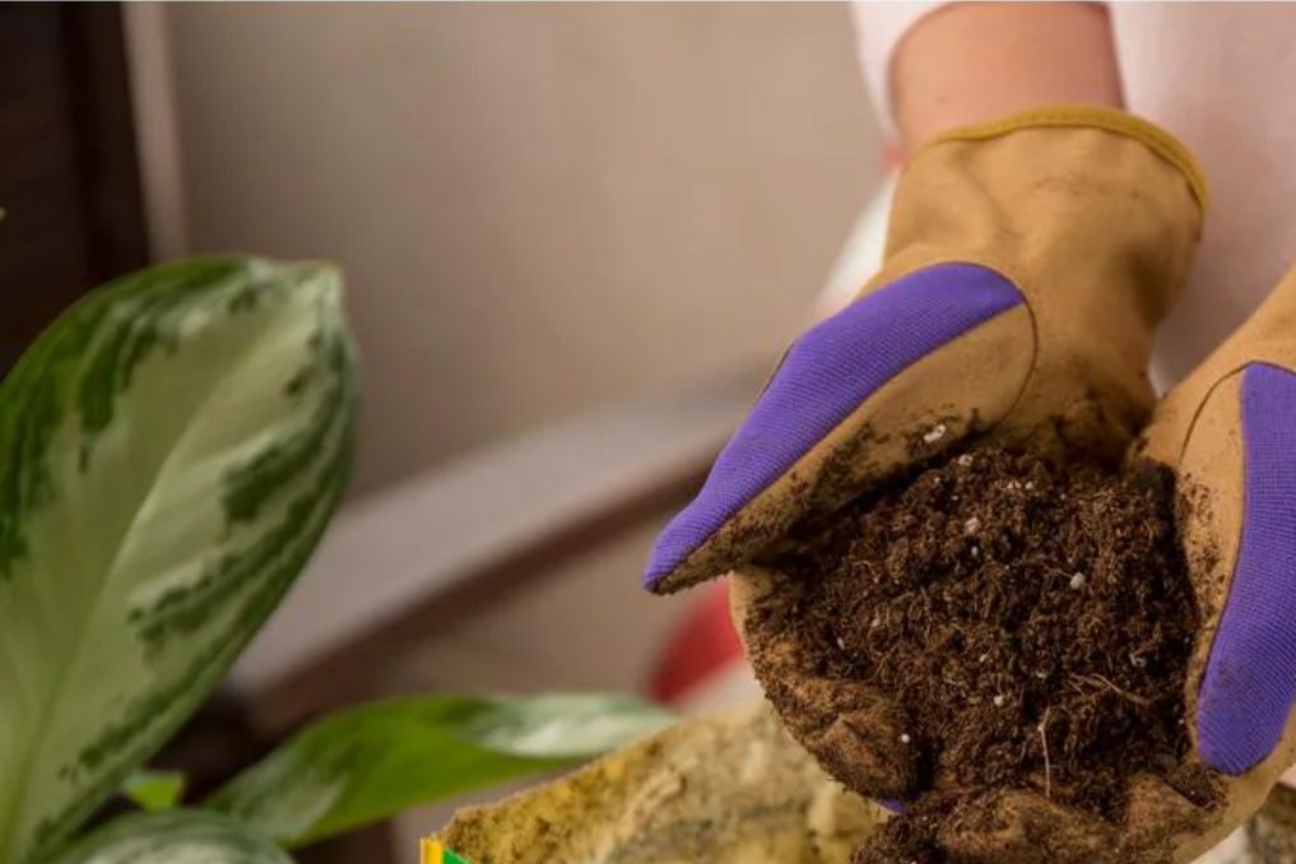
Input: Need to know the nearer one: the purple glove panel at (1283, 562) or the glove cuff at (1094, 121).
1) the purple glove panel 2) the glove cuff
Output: 1
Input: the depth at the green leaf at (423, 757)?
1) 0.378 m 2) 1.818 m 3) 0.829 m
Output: 3
